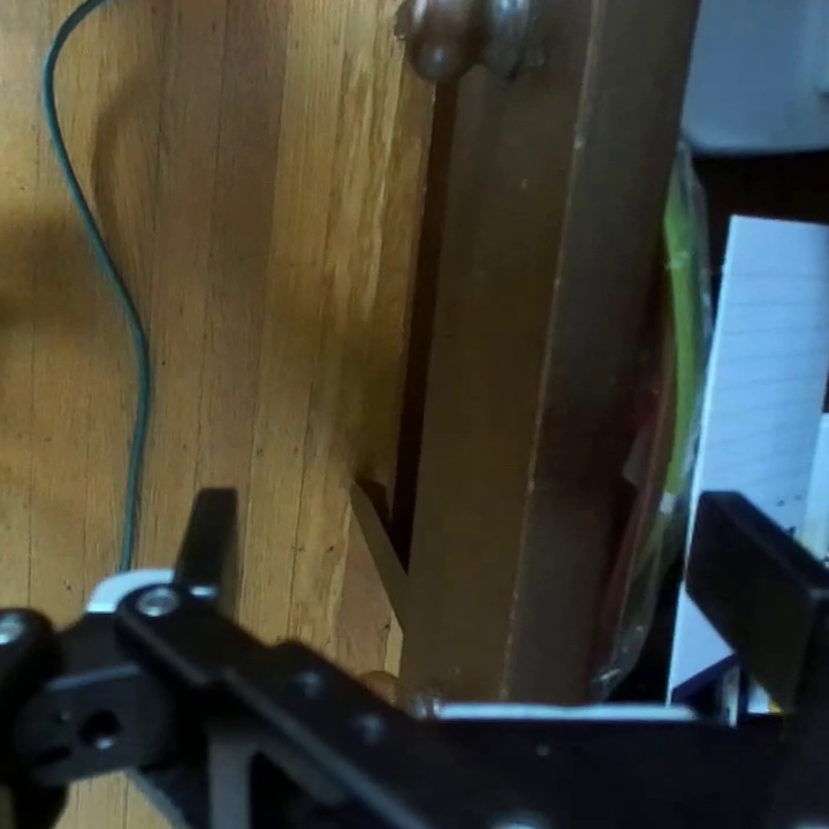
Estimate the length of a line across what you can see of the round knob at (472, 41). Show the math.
True size ≈ 2.8 cm
Endpoints: (404, 41), (526, 41)
Size in the image = 526 - 404 = 122 px
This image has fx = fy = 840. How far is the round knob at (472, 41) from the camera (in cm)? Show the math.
Depth = focal length * true size / size in the image = 840 * 2.8 / 122 = 19.3 cm
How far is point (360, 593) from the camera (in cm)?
87.9
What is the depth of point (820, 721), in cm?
8.6
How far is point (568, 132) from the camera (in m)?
0.166
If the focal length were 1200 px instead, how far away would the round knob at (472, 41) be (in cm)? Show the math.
Depth = focal length * true size / size in the image = 1200 * 2.8 / 122 = 27.5 cm
